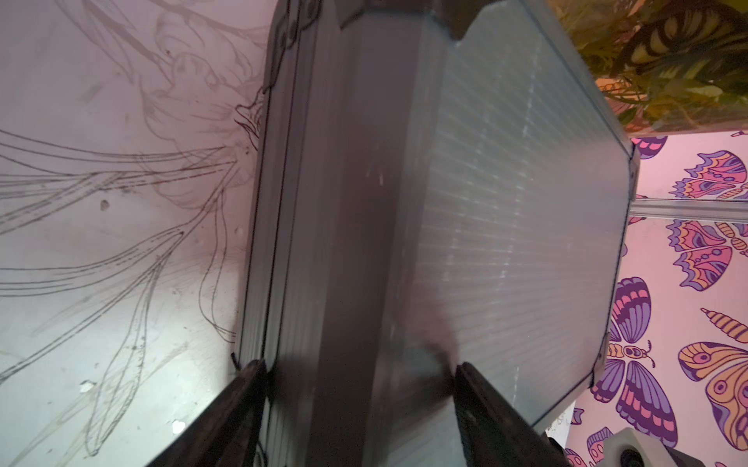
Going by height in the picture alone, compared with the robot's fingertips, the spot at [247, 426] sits lower.
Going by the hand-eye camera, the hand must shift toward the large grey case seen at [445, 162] up.
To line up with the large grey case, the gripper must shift right.
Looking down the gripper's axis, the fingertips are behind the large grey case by 0.013 m.
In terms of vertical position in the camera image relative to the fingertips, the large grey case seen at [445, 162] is further up.
